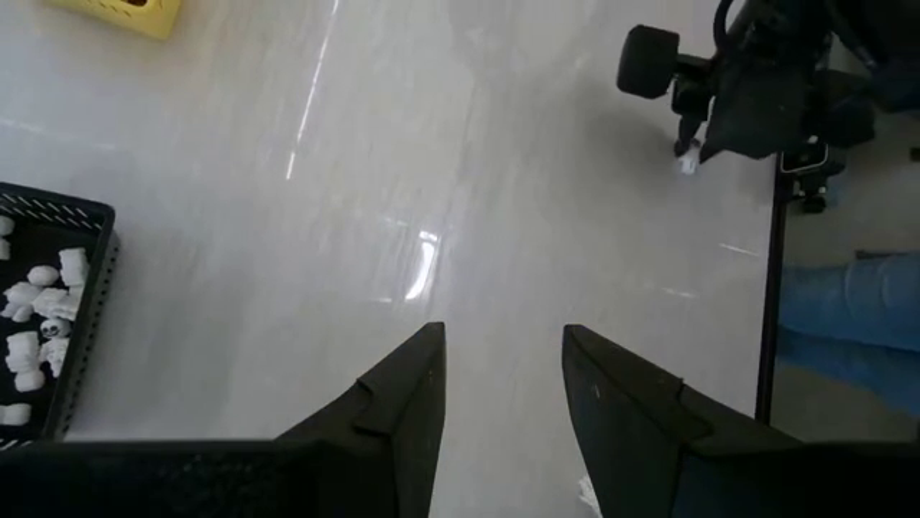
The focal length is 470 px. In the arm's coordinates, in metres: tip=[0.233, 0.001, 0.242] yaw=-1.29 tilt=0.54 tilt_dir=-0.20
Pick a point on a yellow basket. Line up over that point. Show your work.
Yellow basket: at (151, 23)
Where the gripper would land: (389, 329)
Offset right in the image ≈ -0.162 m
Offset up in the image ≈ 0.198 m
Image right, in the arm's axes = (cos(yaw), sin(yaw)) = (cos(-1.29), sin(-1.29)) = (0.277, -0.961)
Image up, in the arm's axes = (-sin(yaw), cos(yaw)) = (0.961, 0.277)
Move = offset right × image right + offset up × image up = -0.162 × (0.277, -0.961) + 0.198 × (0.961, 0.277) = (0.145, 0.211) m
Target = tip + move = (0.233, 0.001) + (0.145, 0.211) = (0.378, 0.212) m
Length of the move = √(0.145² + 0.211²) = 0.256 m
Lined up already (within 0.02 m)? 0.256 ≥ 0.02, so no
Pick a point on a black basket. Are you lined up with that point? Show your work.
Black basket: at (62, 222)
Where the gripper would land: (389, 329)
Offset right in the image ≈ -0.205 m
Offset up in the image ≈ 0.066 m
Image right, in the arm's axes = (cos(yaw), sin(yaw)) = (cos(-1.29), sin(-1.29)) = (0.277, -0.961)
Image up, in the arm's axes = (-sin(yaw), cos(yaw)) = (0.961, 0.277)
Move = offset right × image right + offset up × image up = -0.205 × (0.277, -0.961) + 0.066 × (0.961, 0.277) = (0.007, 0.215) m
Target = tip + move = (0.233, 0.001) + (0.007, 0.215) = (0.240, 0.216) m
Length of the move = √(0.007² + 0.215²) = 0.215 m
Lined up (within 0.02 m)? 0.215 ≥ 0.02, so no
